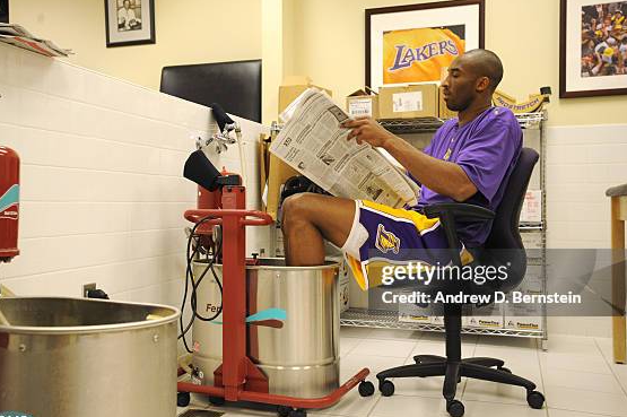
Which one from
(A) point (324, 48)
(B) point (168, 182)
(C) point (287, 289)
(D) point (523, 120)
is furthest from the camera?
(A) point (324, 48)

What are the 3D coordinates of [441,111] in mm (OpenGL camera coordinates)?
(693, 528, -3348)

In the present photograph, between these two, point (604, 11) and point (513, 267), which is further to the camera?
point (604, 11)

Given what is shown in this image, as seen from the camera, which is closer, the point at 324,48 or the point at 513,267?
the point at 513,267

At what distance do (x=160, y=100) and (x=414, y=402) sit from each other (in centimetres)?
157

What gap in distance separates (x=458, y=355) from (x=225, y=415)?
0.89m

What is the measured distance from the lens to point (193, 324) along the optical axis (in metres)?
2.30

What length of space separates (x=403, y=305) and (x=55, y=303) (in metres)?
2.30

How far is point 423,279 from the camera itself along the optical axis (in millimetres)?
2138

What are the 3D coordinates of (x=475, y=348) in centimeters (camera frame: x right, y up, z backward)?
(83, -72, -319)

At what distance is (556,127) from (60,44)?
3.55 m

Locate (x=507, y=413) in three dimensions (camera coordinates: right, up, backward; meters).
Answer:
(0.70, -0.73, -2.21)

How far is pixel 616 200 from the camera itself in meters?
2.98

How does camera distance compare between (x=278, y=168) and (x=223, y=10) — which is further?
(x=223, y=10)

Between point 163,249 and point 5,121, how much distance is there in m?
0.96

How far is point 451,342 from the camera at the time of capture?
233 centimetres

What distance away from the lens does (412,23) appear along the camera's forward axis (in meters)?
3.78

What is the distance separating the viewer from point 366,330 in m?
3.69

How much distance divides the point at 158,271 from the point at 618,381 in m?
2.00

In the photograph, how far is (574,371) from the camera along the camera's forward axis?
280cm

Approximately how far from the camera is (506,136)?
7.20 ft

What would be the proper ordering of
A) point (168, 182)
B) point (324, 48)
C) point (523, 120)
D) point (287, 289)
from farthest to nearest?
1. point (324, 48)
2. point (523, 120)
3. point (168, 182)
4. point (287, 289)

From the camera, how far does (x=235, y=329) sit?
2.14 meters
